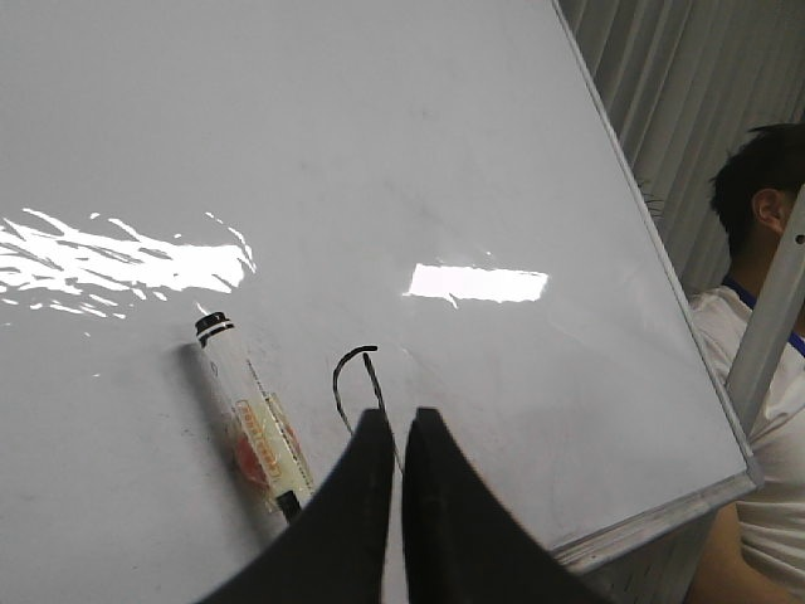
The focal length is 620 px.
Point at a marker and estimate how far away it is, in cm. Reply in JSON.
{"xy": [258, 412], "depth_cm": 25.7}
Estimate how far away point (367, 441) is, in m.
0.097
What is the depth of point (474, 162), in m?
0.511
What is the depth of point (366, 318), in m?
0.356
